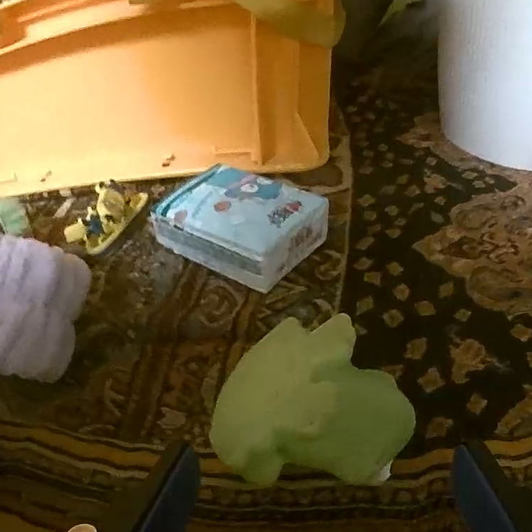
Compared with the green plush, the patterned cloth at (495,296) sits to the right in the photo.
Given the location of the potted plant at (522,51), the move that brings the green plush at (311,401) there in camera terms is 5.2 inches right, 7.9 inches up and 3.9 inches forward.
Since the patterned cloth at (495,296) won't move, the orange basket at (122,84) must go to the right in the image to meet it.
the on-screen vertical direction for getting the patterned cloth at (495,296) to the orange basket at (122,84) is up
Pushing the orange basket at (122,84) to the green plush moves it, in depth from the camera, closer
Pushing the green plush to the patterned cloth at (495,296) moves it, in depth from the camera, farther
